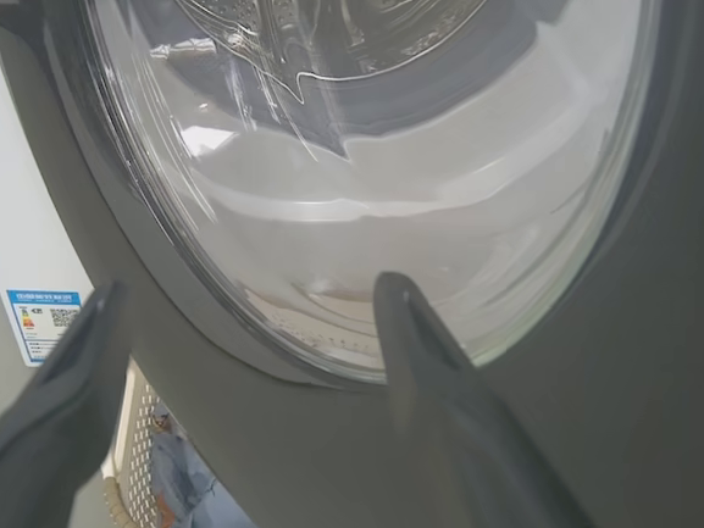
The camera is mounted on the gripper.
> If I'm looking through this camera, how far away is pixel x=48, y=300 (centimeters)?
53.1
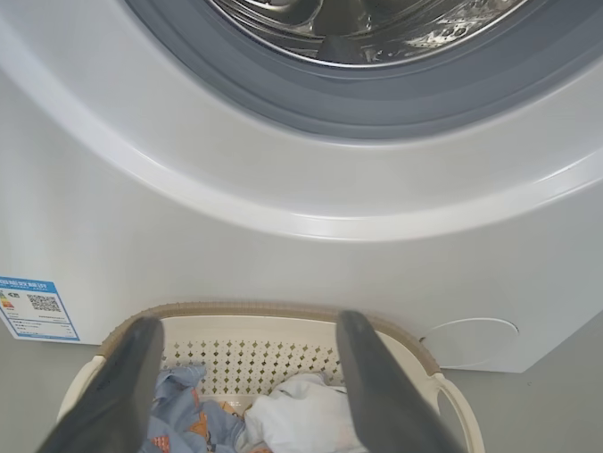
> If I'm looking through this camera, how far away is pixel x=214, y=165 (centimeters)?
30.6
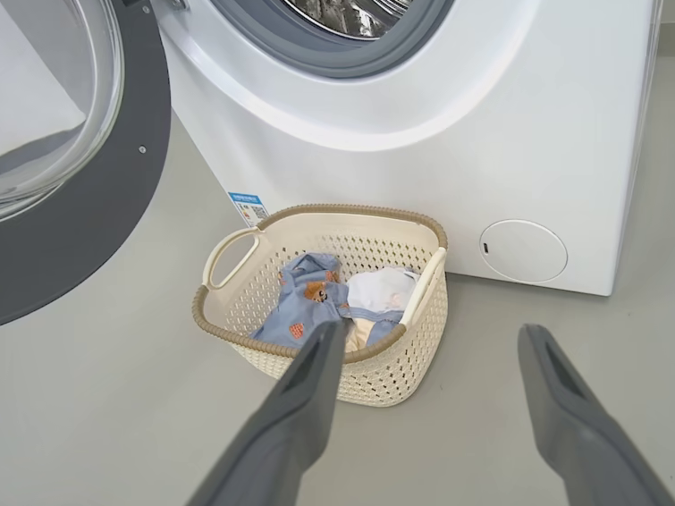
> If I'm looking through this camera, how far away is the basket at x=381, y=379 (centimeters)?
45.2
